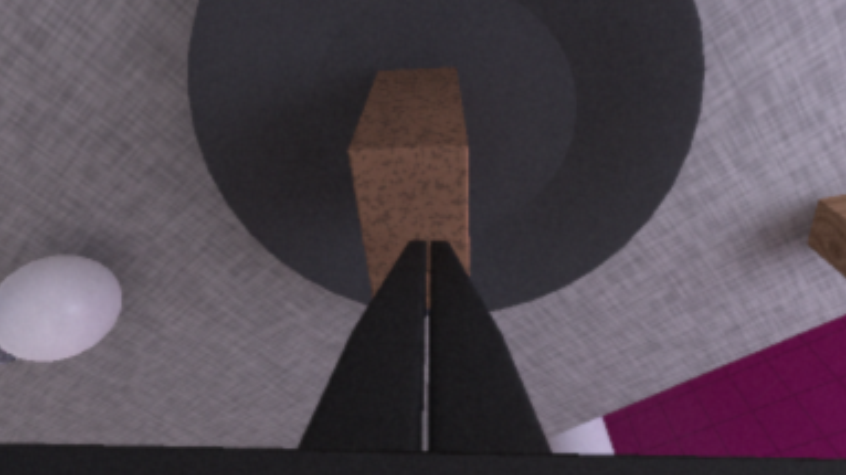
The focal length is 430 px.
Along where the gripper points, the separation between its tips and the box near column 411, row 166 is 0.7 cm.
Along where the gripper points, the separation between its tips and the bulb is 4.6 cm.
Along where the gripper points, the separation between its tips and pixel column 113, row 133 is 9.3 cm.
